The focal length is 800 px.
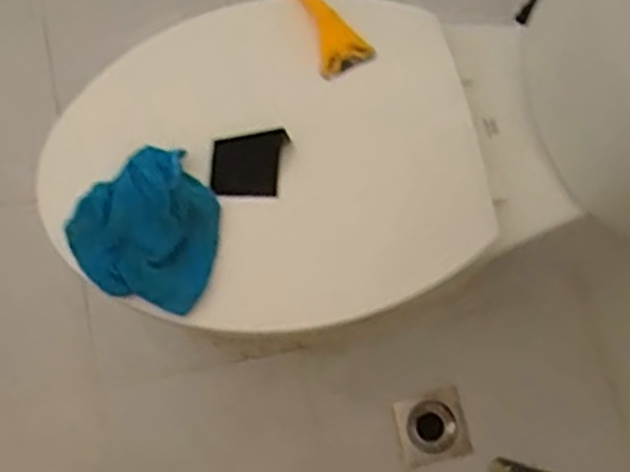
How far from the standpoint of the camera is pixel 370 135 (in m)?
0.818

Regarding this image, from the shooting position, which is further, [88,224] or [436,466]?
[436,466]

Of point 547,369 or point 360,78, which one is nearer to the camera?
point 360,78

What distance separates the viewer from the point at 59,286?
46.52 inches

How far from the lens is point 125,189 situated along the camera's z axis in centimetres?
77.8

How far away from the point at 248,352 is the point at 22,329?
33.4 cm

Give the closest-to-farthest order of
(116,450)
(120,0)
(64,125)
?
(64,125)
(116,450)
(120,0)

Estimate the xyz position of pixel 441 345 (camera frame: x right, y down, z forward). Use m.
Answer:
(0.190, 0.165, 1.210)

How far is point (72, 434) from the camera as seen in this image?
3.782ft

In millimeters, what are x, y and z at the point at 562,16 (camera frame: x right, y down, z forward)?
(271, -241, 879)

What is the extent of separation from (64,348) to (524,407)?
68.9cm

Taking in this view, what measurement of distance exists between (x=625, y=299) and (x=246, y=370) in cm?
55.6

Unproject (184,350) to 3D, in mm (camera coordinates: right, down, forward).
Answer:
(-190, 167, 1162)

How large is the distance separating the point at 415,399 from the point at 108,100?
25.11 inches

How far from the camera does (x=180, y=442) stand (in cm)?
115.9

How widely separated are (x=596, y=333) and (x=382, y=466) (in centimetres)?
36.7

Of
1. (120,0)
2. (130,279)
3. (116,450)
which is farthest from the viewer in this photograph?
(120,0)

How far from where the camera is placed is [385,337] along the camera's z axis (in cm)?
119.4

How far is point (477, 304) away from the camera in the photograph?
1199 millimetres

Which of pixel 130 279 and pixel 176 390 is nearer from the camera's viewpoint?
pixel 130 279

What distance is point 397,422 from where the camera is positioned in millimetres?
1181

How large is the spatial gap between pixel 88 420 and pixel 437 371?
0.518m

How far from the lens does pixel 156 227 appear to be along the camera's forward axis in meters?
0.746
